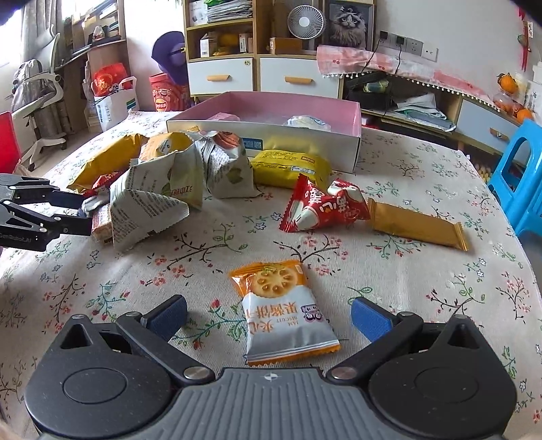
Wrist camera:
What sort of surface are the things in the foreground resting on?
A table with a pale, speckled covering
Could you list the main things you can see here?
There are several shiny snack-like packets, a shallow box, black gripper parts, a small fan, shelves with drawers, and some chairs.
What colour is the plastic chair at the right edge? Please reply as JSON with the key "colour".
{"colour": "blue"}
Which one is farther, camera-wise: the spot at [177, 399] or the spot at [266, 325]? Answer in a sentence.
As for the spot at [177, 399] and the spot at [266, 325], the farther away is the spot at [266, 325].
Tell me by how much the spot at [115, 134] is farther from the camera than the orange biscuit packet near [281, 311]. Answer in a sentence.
The camera's distance to the spot at [115, 134] is greater than its distance to the orange biscuit packet near [281, 311] by 30.5 centimetres.
